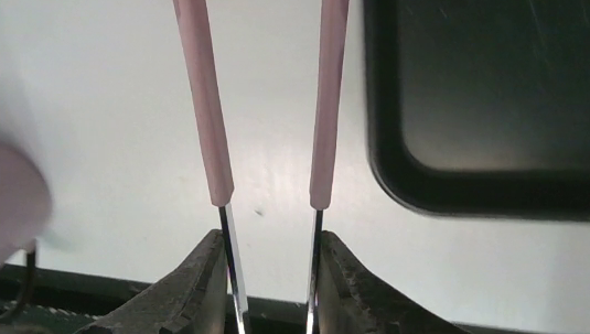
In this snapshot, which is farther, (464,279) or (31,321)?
(31,321)

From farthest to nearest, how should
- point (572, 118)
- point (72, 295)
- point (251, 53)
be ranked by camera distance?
point (72, 295)
point (251, 53)
point (572, 118)

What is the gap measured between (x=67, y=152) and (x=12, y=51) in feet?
0.24

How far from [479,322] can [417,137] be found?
0.423 feet

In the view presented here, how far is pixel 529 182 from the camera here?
0.833 ft

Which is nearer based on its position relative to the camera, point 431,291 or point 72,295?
point 431,291

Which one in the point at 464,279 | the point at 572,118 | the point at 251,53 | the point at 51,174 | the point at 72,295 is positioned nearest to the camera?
the point at 572,118

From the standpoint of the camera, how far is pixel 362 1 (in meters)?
0.24

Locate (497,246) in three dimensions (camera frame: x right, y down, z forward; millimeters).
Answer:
(116, 46, 275)

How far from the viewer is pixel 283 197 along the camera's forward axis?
11.74 inches

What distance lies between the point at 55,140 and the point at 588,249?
341mm

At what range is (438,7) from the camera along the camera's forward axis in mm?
234

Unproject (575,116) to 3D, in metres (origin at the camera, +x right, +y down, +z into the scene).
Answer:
(0.137, -0.025, 0.237)

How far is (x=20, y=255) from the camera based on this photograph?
0.38m

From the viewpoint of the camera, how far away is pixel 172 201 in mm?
322

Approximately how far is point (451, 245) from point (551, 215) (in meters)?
0.06

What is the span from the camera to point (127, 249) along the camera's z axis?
35.1 cm

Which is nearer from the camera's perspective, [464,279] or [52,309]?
[464,279]

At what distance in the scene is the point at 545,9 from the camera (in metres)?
0.22

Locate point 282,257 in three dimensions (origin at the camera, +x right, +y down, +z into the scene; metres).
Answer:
(-0.008, 0.061, 0.317)

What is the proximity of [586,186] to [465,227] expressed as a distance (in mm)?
63

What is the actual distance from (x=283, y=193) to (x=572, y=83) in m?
0.16

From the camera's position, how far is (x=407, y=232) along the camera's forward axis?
286 millimetres
